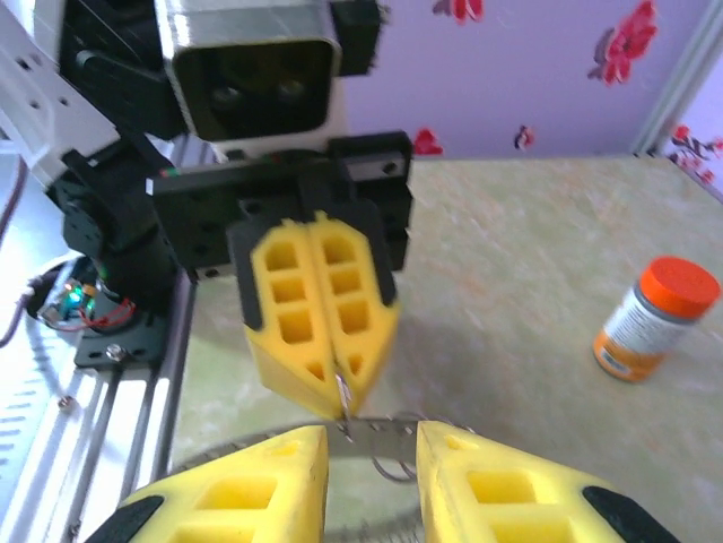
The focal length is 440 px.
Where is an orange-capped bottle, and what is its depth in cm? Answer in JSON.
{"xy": [673, 293], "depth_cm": 32.3}
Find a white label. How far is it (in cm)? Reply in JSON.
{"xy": [638, 330], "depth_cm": 35.5}
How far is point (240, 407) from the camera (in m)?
0.35
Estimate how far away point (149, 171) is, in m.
0.35
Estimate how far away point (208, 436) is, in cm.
33.4
